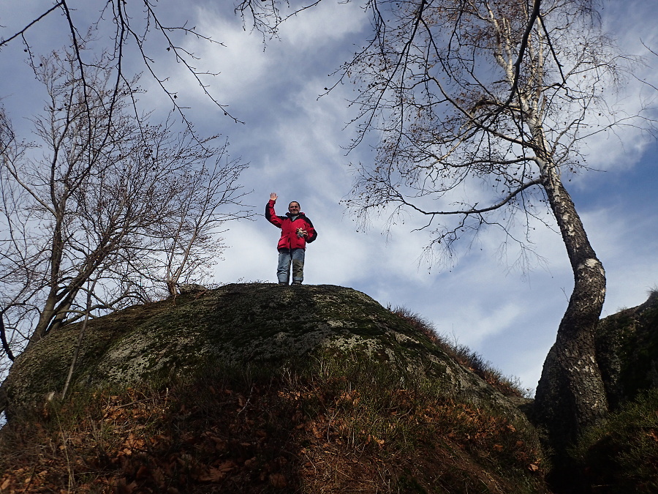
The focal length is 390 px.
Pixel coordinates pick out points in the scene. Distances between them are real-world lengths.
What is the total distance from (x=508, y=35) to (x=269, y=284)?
728 cm

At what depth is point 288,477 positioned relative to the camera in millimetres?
3312

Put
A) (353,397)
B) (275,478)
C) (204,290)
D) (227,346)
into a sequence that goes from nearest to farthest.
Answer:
(275,478), (353,397), (227,346), (204,290)

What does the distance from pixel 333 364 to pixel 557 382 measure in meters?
3.52

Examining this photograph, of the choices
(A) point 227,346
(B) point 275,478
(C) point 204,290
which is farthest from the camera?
(C) point 204,290

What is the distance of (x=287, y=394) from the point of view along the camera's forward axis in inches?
168

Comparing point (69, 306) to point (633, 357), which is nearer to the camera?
point (633, 357)

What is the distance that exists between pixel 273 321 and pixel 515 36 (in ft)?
26.5

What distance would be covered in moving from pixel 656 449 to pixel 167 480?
4508 millimetres

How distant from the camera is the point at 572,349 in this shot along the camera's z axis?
18.7 ft

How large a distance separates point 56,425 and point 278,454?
249cm

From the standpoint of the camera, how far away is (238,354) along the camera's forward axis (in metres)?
5.08

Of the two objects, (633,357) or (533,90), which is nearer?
(633,357)

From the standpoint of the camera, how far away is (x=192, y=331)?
573cm

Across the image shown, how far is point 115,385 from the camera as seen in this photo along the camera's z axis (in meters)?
4.81

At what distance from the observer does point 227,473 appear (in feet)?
11.1

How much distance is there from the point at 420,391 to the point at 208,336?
3.00 m

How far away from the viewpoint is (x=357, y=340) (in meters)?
5.24

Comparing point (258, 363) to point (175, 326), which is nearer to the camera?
point (258, 363)

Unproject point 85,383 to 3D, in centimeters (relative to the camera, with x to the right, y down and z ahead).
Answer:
(-313, 175, 498)

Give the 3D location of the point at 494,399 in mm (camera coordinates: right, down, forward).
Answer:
(2338, 2158, 5480)

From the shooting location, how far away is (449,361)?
5812 millimetres

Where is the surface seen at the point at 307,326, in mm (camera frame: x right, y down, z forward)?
(-308, 1126, 5535)
